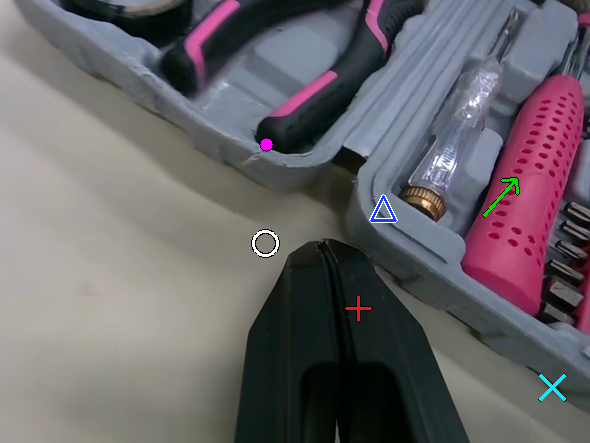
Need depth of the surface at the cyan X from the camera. ~0.104 m
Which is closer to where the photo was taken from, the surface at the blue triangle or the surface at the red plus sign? the surface at the red plus sign
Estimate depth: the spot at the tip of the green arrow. ~0.111 m
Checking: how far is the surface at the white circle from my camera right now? ~0.108 m
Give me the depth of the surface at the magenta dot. ~0.105 m
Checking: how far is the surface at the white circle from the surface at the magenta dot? ~0.029 m
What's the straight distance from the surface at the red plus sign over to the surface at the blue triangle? ~0.037 m
